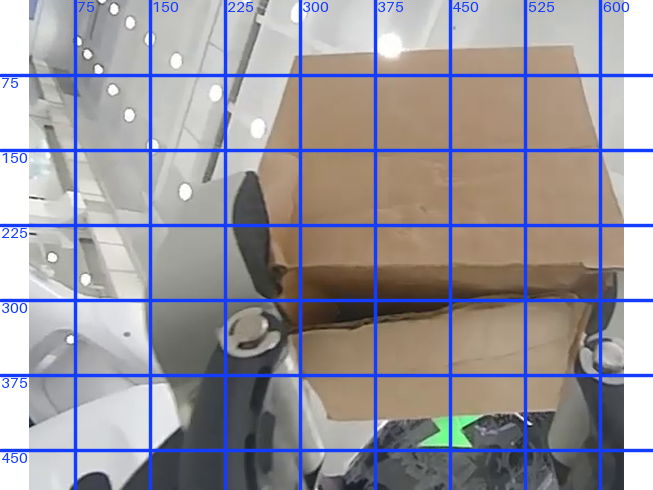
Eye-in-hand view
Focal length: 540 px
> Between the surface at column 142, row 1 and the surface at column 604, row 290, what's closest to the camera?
The surface at column 604, row 290
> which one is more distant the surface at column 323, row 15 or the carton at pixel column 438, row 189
The surface at column 323, row 15
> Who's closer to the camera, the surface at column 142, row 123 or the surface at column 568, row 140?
The surface at column 568, row 140
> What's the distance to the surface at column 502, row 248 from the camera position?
10.2 cm
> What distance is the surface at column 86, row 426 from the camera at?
36.9 cm
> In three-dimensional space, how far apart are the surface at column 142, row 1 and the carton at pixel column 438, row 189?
1045.6 cm
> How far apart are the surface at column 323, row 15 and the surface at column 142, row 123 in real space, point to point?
368.3 cm
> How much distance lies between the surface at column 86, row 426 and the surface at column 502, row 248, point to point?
34.4 cm
